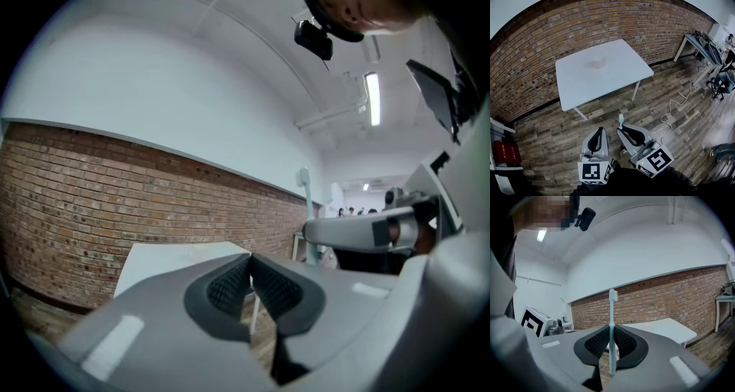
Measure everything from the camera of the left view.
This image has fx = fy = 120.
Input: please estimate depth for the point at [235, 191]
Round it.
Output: 1.14 metres
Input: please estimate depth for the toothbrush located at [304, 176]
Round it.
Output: 0.13 metres
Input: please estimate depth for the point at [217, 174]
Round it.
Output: 1.02 metres
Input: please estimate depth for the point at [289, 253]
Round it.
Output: 1.78 metres
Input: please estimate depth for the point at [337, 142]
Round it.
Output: 2.76 metres
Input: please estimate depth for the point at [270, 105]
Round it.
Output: 1.42 metres
